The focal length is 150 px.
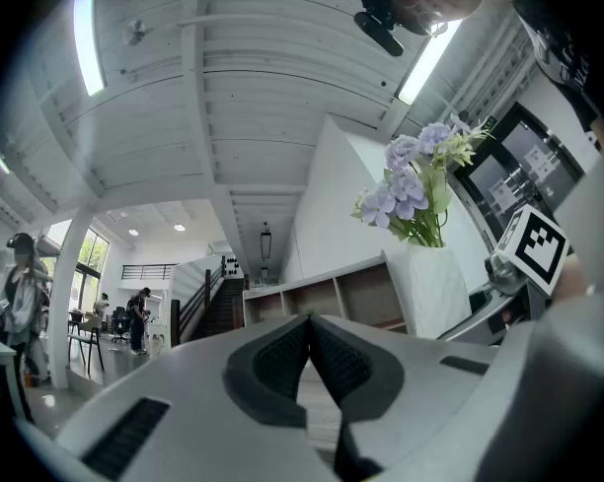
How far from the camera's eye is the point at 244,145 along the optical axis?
145.3cm

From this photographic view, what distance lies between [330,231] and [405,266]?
0.844 meters

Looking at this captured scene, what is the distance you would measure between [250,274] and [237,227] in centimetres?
310.6

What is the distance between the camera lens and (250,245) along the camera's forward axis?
3517mm

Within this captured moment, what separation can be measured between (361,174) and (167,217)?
7.654 meters

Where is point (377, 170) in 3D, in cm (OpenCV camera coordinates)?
(48.4, -46.1, 84.7)

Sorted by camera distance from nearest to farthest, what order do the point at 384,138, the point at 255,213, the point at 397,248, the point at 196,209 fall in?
1. the point at 397,248
2. the point at 384,138
3. the point at 255,213
4. the point at 196,209

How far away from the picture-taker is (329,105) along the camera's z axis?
3.919 ft

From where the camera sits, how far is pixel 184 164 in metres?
1.433

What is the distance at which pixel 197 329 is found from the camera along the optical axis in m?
2.911

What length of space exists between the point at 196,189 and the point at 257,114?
117.3 centimetres

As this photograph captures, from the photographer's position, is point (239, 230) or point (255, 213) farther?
point (239, 230)

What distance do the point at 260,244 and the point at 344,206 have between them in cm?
279.4

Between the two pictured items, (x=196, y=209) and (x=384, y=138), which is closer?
(x=384, y=138)

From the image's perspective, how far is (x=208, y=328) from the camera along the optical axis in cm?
301.0

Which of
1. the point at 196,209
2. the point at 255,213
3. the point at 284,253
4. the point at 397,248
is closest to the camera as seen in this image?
the point at 397,248

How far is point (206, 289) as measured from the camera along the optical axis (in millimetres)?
4178

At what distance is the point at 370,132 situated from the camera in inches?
50.25

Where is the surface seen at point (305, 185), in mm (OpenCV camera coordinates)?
(45, -749, 1943)

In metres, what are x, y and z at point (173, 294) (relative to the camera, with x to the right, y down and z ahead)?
(-2.710, 1.107, 2.463)

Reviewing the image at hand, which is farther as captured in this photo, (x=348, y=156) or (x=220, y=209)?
(x=220, y=209)

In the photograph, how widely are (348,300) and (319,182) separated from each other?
4.170 ft

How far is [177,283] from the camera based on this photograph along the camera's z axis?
2.690 metres
